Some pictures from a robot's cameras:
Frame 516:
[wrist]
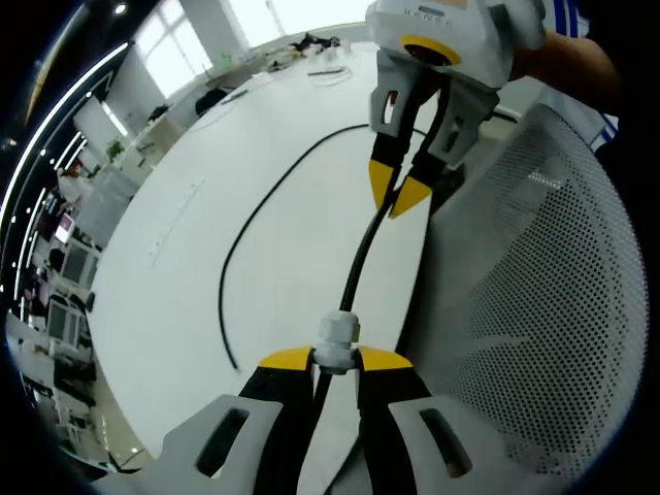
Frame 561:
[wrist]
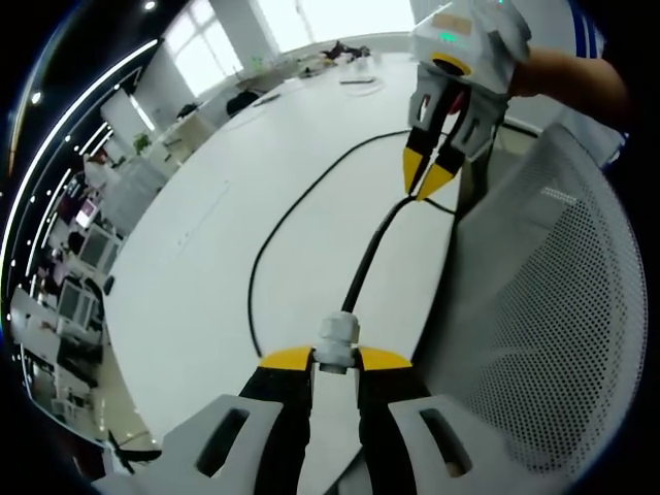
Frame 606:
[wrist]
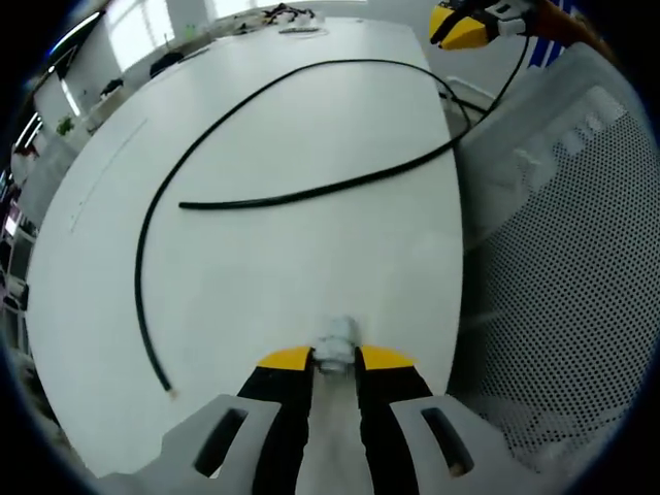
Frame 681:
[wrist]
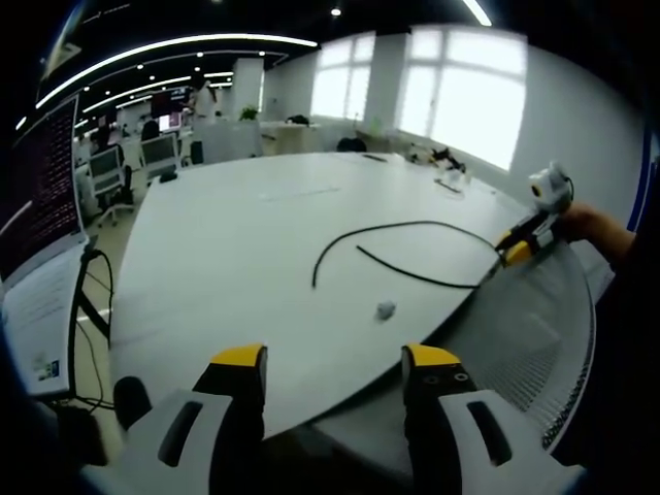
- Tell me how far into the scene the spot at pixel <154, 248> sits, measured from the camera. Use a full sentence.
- The camera's distance to the spot at pixel <154, 248> comes out to 39.4 cm.
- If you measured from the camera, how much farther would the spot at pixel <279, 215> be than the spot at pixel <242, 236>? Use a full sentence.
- In this image, the spot at pixel <279, 215> is behind the spot at pixel <242, 236> by roughly 9.9 cm.
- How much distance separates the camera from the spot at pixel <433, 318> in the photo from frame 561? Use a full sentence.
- The spot at pixel <433, 318> in the photo from frame 561 sits 27.0 cm from the camera.
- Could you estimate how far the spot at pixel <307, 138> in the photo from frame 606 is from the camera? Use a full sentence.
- The distance from the camera to the spot at pixel <307, 138> in the photo from frame 606 is 20.2 cm.
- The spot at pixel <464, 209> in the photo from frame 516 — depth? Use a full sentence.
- Seen from the camera, the spot at pixel <464, 209> in the photo from frame 516 lies at a depth of 21.7 cm.
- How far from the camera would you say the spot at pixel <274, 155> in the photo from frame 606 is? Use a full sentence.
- Looking through the camera, the spot at pixel <274, 155> in the photo from frame 606 is about 19.3 cm away.
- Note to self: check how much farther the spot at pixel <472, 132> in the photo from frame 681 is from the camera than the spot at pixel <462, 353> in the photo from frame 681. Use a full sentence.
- Along the optical axis, the spot at pixel <472, 132> in the photo from frame 681 is offset behind the spot at pixel <462, 353> in the photo from frame 681 by 153.1 cm.
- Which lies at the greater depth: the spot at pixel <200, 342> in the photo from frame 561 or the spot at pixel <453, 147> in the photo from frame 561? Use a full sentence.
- Of the two, the spot at pixel <200, 342> in the photo from frame 561 and the spot at pixel <453, 147> in the photo from frame 561, the farther is the spot at pixel <200, 342> in the photo from frame 561.
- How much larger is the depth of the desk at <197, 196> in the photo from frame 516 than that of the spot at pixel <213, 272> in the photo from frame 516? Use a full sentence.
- The extra depth of the desk at <197, 196> in the photo from frame 516 over the spot at pixel <213, 272> in the photo from frame 516 is 13.2 cm.
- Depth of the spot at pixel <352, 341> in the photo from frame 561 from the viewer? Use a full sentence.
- The spot at pixel <352, 341> in the photo from frame 561 has a depth from the camera of 10.4 cm.
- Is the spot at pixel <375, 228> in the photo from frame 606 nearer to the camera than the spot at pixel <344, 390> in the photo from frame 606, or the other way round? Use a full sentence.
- Comparing the spot at pixel <344, 390> in the photo from frame 606 and the spot at pixel <375, 228> in the photo from frame 606, the smaller distance from the camera belongs to the spot at pixel <344, 390> in the photo from frame 606.
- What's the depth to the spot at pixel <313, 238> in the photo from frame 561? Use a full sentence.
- The camera's distance to the spot at pixel <313, 238> in the photo from frame 561 comes out to 37.6 cm.
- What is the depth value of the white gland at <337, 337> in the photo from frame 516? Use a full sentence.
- The camera depth at the white gland at <337, 337> in the photo from frame 516 is 10.2 cm.
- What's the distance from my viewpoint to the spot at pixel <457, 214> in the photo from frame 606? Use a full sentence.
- The camera is separated from the spot at pixel <457, 214> in the photo from frame 606 by 16.6 cm.
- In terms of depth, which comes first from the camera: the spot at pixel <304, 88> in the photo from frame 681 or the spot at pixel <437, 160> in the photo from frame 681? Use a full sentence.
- Between the spot at pixel <304, 88> in the photo from frame 681 and the spot at pixel <437, 160> in the photo from frame 681, the lens is nearest to the spot at pixel <437, 160> in the photo from frame 681.
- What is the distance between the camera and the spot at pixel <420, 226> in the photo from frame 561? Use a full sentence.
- Seen from the camera, the spot at pixel <420, 226> in the photo from frame 561 lies at a depth of 33.1 cm.
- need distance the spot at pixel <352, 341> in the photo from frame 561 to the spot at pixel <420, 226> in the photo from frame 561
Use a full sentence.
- The segment joining the spot at pixel <352, 341> in the photo from frame 561 and the spot at pixel <420, 226> in the photo from frame 561 has a length of 27.5 cm.
